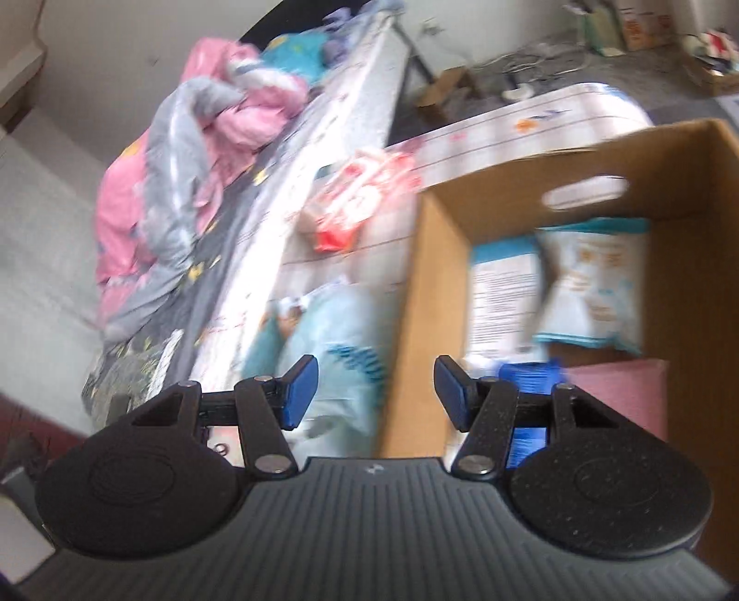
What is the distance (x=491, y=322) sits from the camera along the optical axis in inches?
11.71

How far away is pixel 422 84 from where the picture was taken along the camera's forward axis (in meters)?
1.653

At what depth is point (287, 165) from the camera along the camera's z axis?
0.788 meters

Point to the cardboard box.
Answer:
[665, 152]

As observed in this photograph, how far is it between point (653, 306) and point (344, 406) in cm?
27.4

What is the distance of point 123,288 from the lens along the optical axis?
1075mm

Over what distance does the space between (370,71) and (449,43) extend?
0.795 metres

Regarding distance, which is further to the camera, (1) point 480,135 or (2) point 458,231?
(1) point 480,135

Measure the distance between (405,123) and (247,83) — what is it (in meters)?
0.624

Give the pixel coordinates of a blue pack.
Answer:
[526, 379]

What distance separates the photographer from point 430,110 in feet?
4.202

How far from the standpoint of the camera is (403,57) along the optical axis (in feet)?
4.541

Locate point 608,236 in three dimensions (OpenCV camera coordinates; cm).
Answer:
(20.6, -4.1, 25.7)

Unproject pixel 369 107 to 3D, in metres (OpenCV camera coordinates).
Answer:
(-0.023, -0.572, 1.028)

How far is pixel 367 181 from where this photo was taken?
20.16 inches

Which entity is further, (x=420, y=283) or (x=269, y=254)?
(x=269, y=254)

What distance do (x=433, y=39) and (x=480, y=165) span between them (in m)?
1.542

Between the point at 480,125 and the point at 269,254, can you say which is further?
the point at 269,254

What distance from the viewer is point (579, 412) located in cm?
7.4
